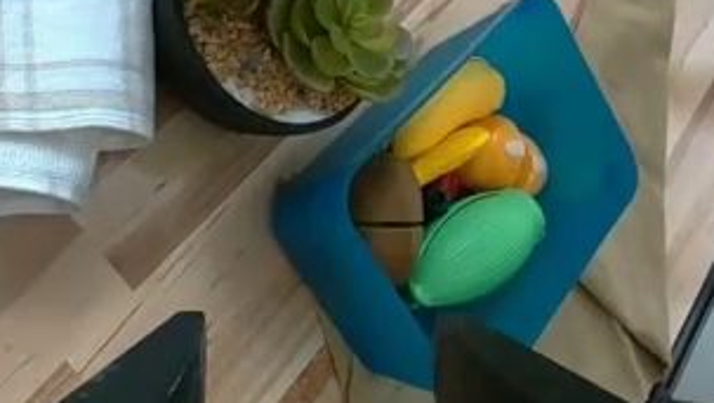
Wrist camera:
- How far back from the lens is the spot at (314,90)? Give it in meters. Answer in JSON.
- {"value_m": 0.306}
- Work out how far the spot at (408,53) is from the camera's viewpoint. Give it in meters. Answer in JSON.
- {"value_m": 0.324}
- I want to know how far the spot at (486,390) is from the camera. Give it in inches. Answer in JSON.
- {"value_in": 3.5}
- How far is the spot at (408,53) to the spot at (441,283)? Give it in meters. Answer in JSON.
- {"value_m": 0.124}
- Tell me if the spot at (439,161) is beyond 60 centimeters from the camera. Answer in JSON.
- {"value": false}
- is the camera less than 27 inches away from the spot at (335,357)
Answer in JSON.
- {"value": true}
